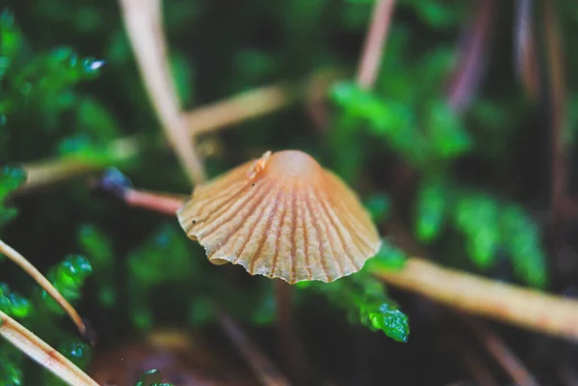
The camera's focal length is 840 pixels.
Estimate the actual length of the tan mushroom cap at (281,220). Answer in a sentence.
It measures roughly 1.1 cm.
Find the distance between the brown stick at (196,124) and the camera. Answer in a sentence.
The camera is 6.2 cm from the brown stick at (196,124).
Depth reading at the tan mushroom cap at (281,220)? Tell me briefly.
Roughly 4.6 cm from the viewpoint.
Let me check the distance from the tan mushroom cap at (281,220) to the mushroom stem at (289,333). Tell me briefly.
Roughly 1.0 cm.
